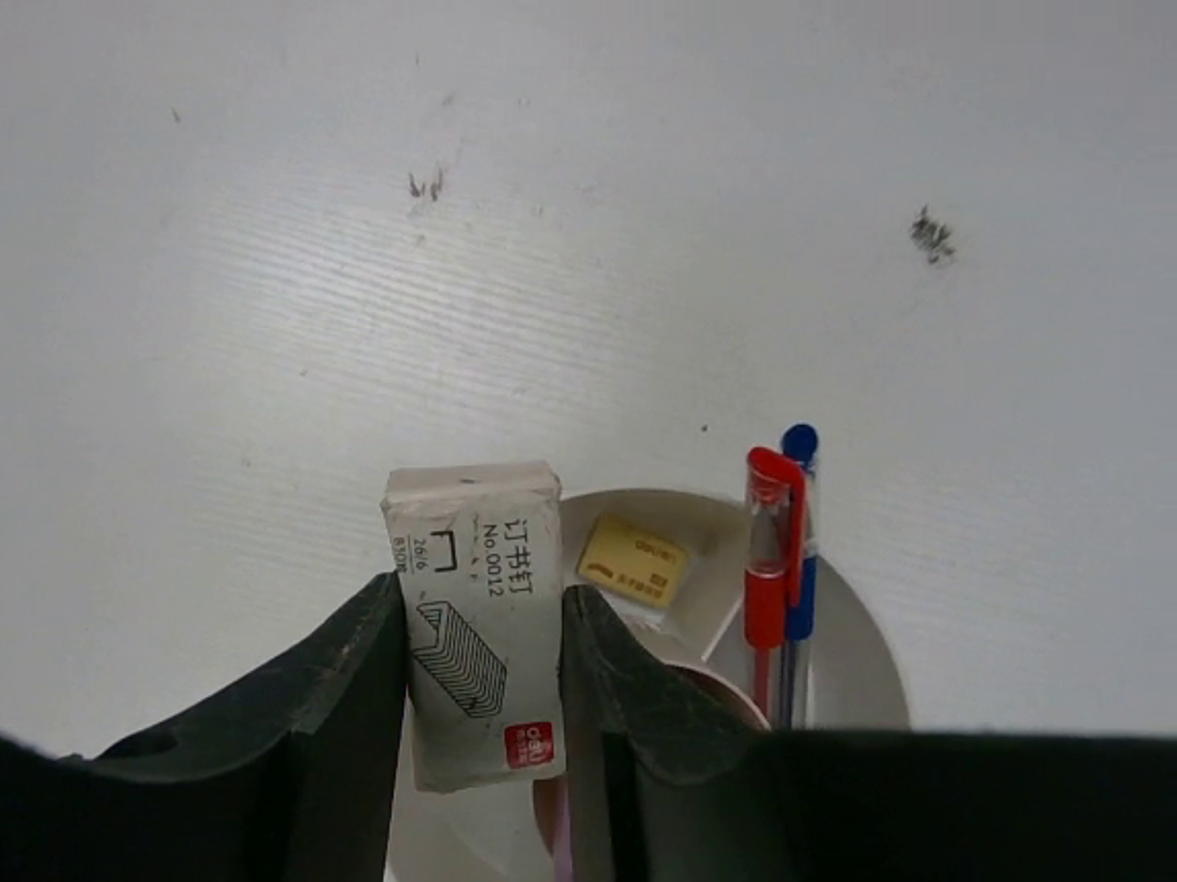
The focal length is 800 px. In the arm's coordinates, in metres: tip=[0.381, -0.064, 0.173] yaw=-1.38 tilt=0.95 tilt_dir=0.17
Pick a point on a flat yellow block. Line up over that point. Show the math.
Flat yellow block: at (632, 560)
Spot straight below the gripper: (483, 596)
Offset right in the image: about 0.050 m
Offset up in the image: about 0.007 m
Image right, in the arm's axes = (cos(yaw), sin(yaw)) = (cos(-1.38), sin(-1.38)) = (0.190, -0.982)
Image up, in the arm's axes = (-sin(yaw), cos(yaw)) = (0.982, 0.190)
Move = offset right * image right + offset up * image up = 0.050 * (0.190, -0.982) + 0.007 * (0.982, 0.190) = (0.016, -0.048) m
Target = tip + move = (0.381, -0.064) + (0.016, -0.048) = (0.397, -0.112) m
Distance to move = sqrt(0.016^2 + (-0.048)^2) = 0.051 m
Already lined up (within 0.02 m)? 0.051 >= 0.02, so no
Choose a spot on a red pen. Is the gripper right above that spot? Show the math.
Red pen: at (767, 565)
Spot straight below the gripper: (483, 596)
Offset right in the image: about 0.067 m
Offset up in the image: about 0.006 m
Image right, in the arm's axes = (cos(yaw), sin(yaw)) = (cos(-1.38), sin(-1.38)) = (0.190, -0.982)
Image up, in the arm's axes = (-sin(yaw), cos(yaw)) = (0.982, 0.190)
Move = offset right * image right + offset up * image up = 0.067 * (0.190, -0.982) + 0.006 * (0.982, 0.190) = (0.019, -0.065) m
Target = tip + move = (0.381, -0.064) + (0.019, -0.065) = (0.400, -0.129) m
Distance to move = sqrt(0.019^2 + (-0.065)^2) = 0.068 m
Lined up (within 0.02 m)? 0.068 >= 0.02, so no
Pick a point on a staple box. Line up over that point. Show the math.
Staple box: at (470, 544)
Spot straight below the gripper: (483, 596)
Offset right in the image: about -0.002 m
Offset up in the image: about 0.010 m
Image right, in the arm's axes = (cos(yaw), sin(yaw)) = (cos(-1.38), sin(-1.38)) = (0.190, -0.982)
Image up, in the arm's axes = (-sin(yaw), cos(yaw)) = (0.982, 0.190)
Move = offset right * image right + offset up * image up = -0.002 * (0.190, -0.982) + 0.010 * (0.982, 0.190) = (0.009, 0.004) m
Target = tip + move = (0.381, -0.064) + (0.009, 0.004) = (0.390, -0.060) m
Distance to move = sqrt(0.009^2 + 0.004^2) = 0.010 m
Already lined up (within 0.02 m)? 0.010 < 0.02, so yes
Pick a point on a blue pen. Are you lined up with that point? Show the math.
Blue pen: at (802, 610)
Spot straight below the gripper: (483, 596)
Offset right in the image: about 0.080 m
Offset up in the image: about -0.005 m
Image right, in the arm's axes = (cos(yaw), sin(yaw)) = (cos(-1.38), sin(-1.38)) = (0.190, -0.982)
Image up, in the arm's axes = (-sin(yaw), cos(yaw)) = (0.982, 0.190)
Move = offset right * image right + offset up * image up = 0.080 * (0.190, -0.982) + (-0.005) * (0.982, 0.190) = (0.010, -0.080) m
Target = tip + move = (0.381, -0.064) + (0.010, -0.080) = (0.391, -0.144) m
Distance to move = sqrt(0.010^2 + (-0.080)^2) = 0.081 m
Lined up (within 0.02 m)? 0.081 >= 0.02, so no
